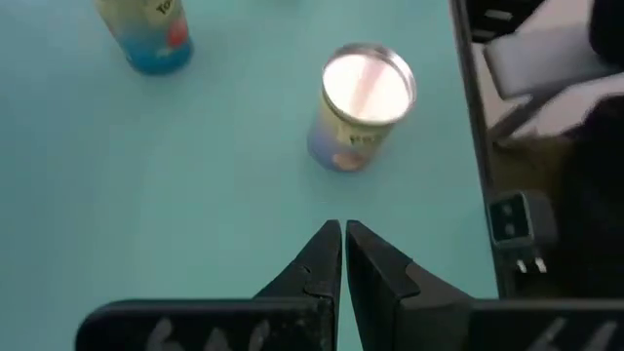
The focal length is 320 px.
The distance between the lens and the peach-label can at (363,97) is 217 mm.
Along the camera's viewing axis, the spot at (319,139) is 269 mm out.
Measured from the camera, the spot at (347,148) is 248 mm away.
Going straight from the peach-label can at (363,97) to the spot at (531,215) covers 181 mm.
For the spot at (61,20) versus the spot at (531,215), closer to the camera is the spot at (531,215).
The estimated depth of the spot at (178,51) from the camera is 288 mm.
